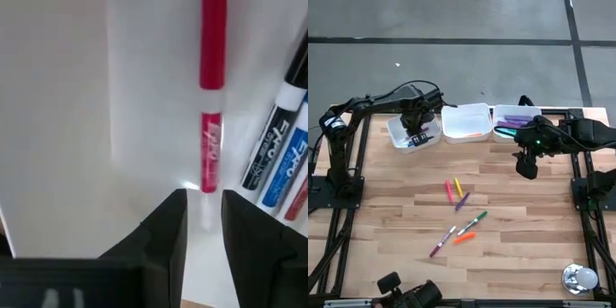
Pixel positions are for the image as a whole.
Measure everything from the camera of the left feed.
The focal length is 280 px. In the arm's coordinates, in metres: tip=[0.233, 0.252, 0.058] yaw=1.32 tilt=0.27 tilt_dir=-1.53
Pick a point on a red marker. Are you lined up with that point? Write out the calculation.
Red marker: pixel (210, 94)
Going straight down, the gripper lands at: (224, 156)
Gap right in the image: about -0.009 m
Gap up in the image: about 0.034 m
Image right, in the arm's axes = (cos(yaw), sin(yaw)) = (cos(1.32), sin(1.32)) = (0.248, 0.969)
Image up, in the arm's axes = (-sin(yaw), cos(yaw)) = (-0.969, 0.248)
Move = gap right * image right + gap up * image up = -0.009 * (0.248, 0.969) + 0.034 * (-0.969, 0.248) = (-0.035, 0.000) m
New position = tip + move = (0.233, 0.252) + (-0.035, 0.000) = (0.198, 0.252) m
Distance to move = sqrt((-0.035)^2 + 0.000^2) = 0.035 m
Lined up (within 0.02 m)? 0.035 >= 0.02, so no
